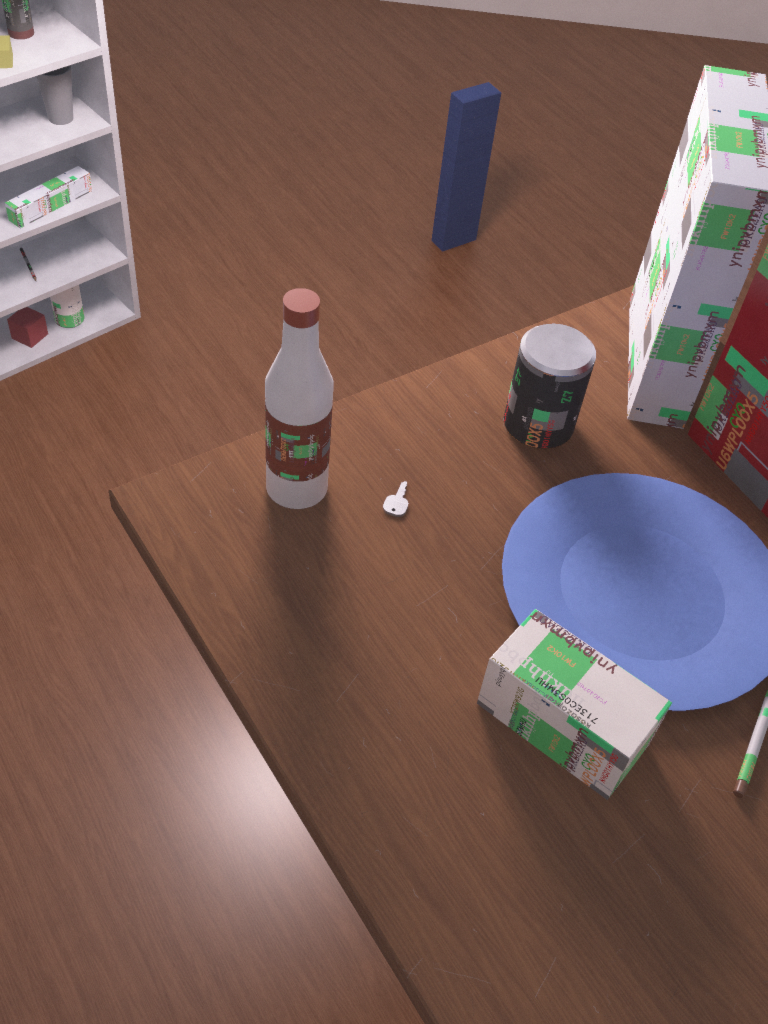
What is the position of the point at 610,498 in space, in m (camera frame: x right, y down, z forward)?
(0.222, -0.013, 1.081)

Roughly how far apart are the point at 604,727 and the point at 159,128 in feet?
8.699

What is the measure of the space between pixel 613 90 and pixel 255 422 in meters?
1.775

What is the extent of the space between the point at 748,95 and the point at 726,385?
27.1 centimetres

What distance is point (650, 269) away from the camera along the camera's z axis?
1184 millimetres

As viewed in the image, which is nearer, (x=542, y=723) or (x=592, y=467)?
(x=542, y=723)

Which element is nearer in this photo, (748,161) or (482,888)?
(482,888)

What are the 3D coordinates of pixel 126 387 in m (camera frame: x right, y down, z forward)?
(-0.564, -0.273, 2.421)

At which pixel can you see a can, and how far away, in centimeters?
(548, 385), 105.9 centimeters

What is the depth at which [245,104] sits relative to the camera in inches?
124.90

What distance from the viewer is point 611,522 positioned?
3.511 feet

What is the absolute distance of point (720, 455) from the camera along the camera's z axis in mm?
1126

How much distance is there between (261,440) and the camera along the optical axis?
1110 mm

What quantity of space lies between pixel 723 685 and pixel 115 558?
143.0 centimetres

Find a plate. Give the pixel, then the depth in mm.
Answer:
(647, 582), 1028 mm

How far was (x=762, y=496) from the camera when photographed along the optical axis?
3.580 feet

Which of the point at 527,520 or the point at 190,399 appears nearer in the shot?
the point at 527,520

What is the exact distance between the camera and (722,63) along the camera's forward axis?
139.30 inches

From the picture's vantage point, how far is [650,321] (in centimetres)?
112.9
